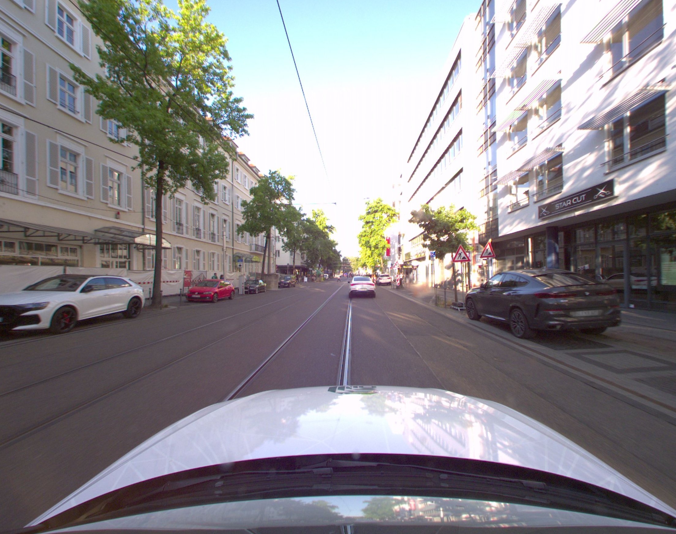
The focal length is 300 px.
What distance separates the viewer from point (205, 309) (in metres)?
14.3

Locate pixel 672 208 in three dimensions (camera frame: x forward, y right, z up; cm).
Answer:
(912, 1067, 185)

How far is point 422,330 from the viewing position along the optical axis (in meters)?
7.99

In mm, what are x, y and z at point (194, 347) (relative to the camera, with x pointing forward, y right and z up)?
(6533, -3113, -1740)

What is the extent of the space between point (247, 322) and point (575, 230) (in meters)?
15.1

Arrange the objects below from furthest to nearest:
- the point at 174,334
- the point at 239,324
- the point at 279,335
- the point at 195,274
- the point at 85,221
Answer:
the point at 195,274 > the point at 85,221 > the point at 239,324 > the point at 174,334 > the point at 279,335

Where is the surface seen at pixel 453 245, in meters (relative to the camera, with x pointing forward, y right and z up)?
(13.74, 5.43, 0.99)

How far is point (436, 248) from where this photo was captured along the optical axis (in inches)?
569

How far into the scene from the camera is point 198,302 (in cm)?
1861

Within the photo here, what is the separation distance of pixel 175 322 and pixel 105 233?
409 inches

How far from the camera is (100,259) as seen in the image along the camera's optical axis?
17323 millimetres

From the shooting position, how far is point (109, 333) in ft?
28.2

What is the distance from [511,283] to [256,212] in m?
27.3

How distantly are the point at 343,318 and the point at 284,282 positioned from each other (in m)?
31.6

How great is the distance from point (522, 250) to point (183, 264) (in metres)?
25.4

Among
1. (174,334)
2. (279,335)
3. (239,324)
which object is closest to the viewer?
(279,335)

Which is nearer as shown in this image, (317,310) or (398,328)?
(398,328)

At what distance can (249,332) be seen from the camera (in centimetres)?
804

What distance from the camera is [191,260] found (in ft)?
86.8

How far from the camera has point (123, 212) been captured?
1886 centimetres

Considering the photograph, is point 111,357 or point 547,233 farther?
point 547,233

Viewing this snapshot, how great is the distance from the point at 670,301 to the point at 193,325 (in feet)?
50.2

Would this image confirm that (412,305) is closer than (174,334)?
No
